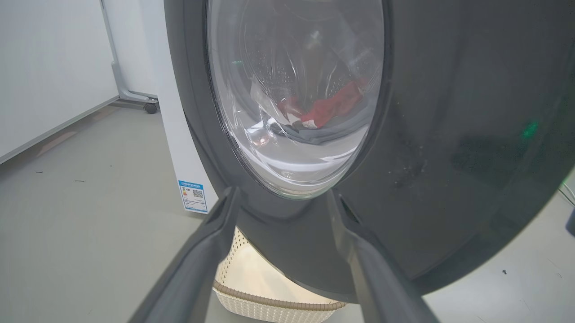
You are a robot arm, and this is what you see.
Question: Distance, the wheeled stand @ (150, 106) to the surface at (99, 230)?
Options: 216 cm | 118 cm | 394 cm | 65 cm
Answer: 65 cm

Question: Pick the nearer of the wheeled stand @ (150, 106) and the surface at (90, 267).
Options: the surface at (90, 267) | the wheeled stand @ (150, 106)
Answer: the surface at (90, 267)

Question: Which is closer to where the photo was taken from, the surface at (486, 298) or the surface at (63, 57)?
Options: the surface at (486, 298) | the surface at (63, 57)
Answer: the surface at (486, 298)

